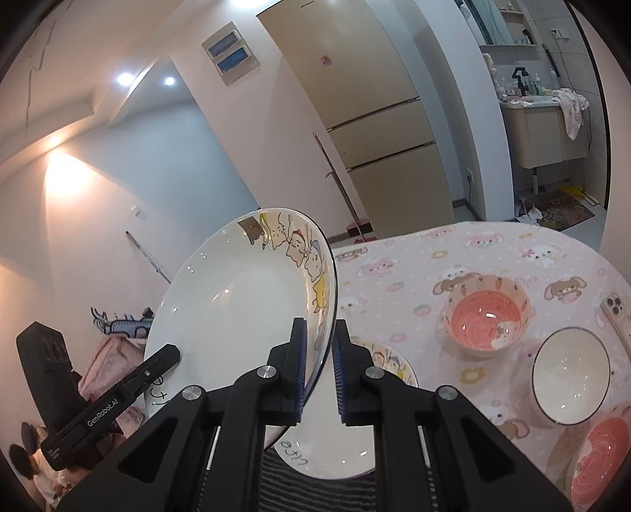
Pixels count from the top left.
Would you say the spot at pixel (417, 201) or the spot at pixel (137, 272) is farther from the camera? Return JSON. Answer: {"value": "spot at pixel (137, 272)"}
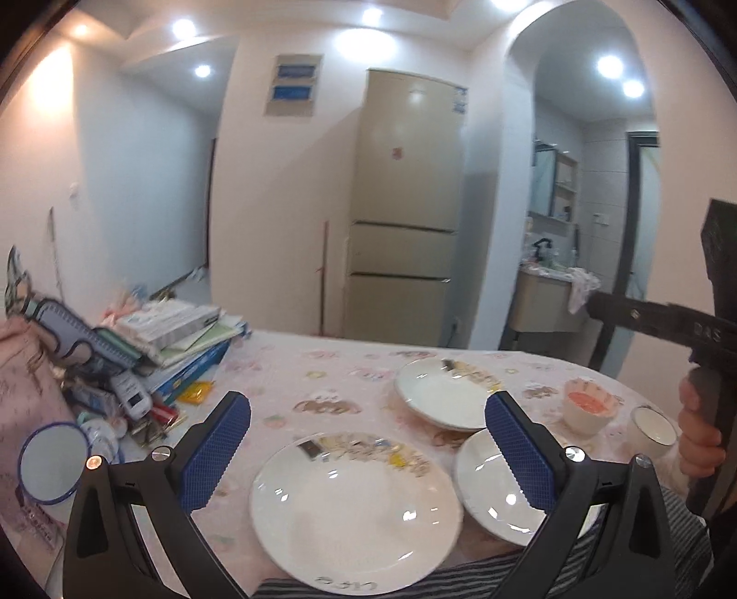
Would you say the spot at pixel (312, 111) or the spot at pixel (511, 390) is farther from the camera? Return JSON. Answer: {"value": "spot at pixel (312, 111)"}
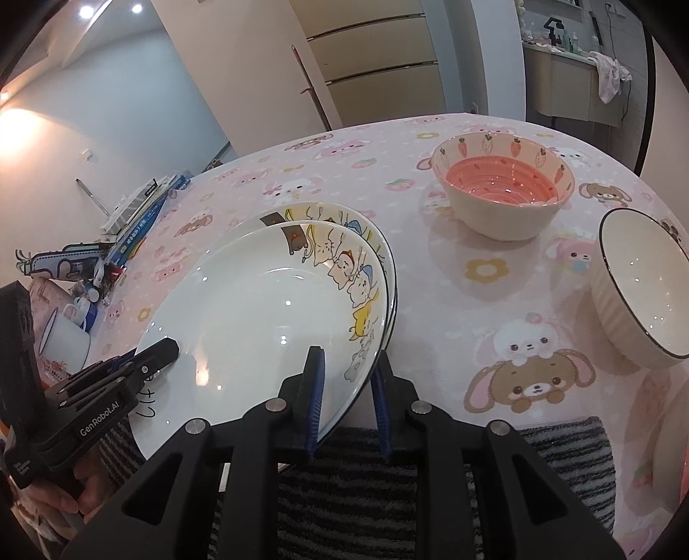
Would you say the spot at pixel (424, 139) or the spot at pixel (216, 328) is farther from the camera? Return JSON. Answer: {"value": "spot at pixel (424, 139)"}
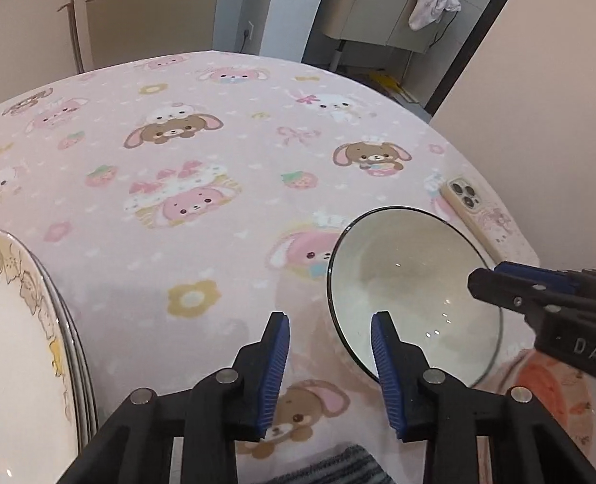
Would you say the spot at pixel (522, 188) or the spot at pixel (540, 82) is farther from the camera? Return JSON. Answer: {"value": "spot at pixel (522, 188)"}
